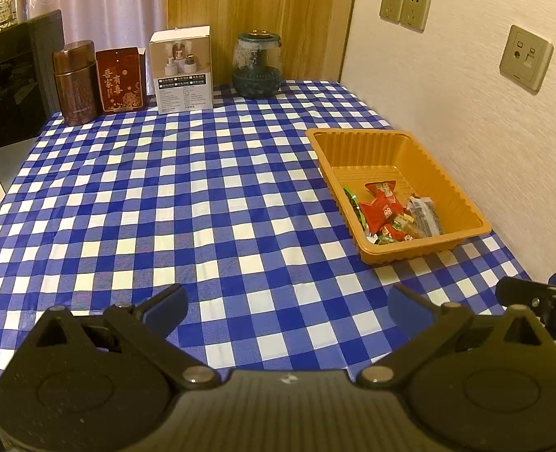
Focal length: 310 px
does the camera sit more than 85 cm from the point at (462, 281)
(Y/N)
N

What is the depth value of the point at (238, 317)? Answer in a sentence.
It's about 33.0 cm away.

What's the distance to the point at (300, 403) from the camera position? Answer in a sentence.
It's about 5.3 cm away.

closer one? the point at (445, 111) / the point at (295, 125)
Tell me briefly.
Looks like the point at (445, 111).

